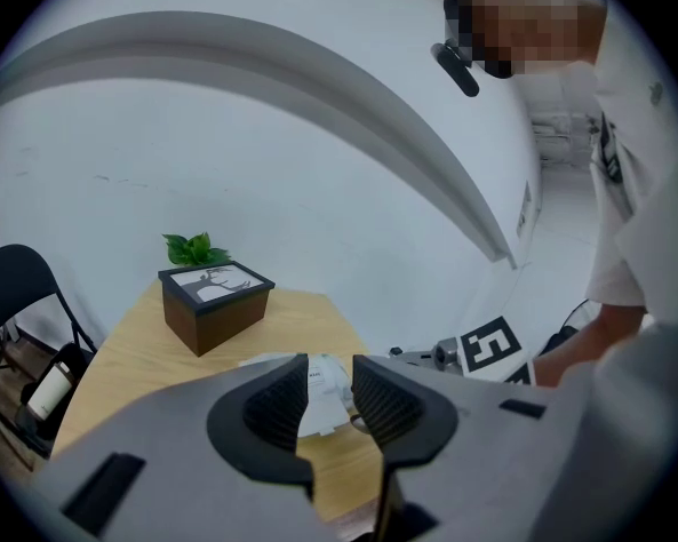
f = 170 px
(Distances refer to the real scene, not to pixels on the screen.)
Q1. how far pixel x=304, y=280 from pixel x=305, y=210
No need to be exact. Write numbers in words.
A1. twenty-six centimetres

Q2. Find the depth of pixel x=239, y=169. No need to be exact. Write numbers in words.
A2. forty-three centimetres

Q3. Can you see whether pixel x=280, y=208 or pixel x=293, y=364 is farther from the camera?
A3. pixel x=280, y=208

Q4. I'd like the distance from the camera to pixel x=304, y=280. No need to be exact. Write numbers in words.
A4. sixty-seven centimetres

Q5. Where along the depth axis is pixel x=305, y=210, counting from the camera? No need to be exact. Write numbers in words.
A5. fifty-seven centimetres

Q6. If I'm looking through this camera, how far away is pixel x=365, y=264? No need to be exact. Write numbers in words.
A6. seventy-six centimetres

